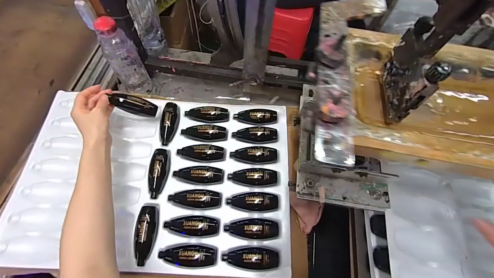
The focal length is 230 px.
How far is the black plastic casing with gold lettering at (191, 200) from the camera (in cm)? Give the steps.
Edges: (167, 199), (221, 199)
Physical span ≈ 10.6 cm
Span in pixels = 221 - 167 = 54 px
Distance from the camera = focal length * physical span / span in pixels = 230 * 10.6 / 54 = 45.1 cm
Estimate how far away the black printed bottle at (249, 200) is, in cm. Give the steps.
Edges: (225, 201), (278, 201)
Physical span ≈ 10.5 cm
Span in pixels = 278 - 225 = 53 px
Distance from the camera = focal length * physical span / span in pixels = 230 * 10.5 / 53 = 45.6 cm
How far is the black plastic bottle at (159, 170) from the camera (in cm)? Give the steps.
Edges: (161, 148), (154, 199)
Physical span ≈ 10.4 cm
Span in pixels = sqrt((161 - 154)^2 + (199 - 148)^2) = 51 px
Distance from the camera = focal length * physical span / span in pixels = 230 * 10.4 / 51 = 46.9 cm
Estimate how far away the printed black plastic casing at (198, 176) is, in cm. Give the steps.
Edges: (172, 175), (224, 175)
Physical span ≈ 10.5 cm
Span in pixels = 224 - 172 = 52 px
Distance from the camera = focal length * physical span / span in pixels = 230 * 10.5 / 52 = 46.4 cm
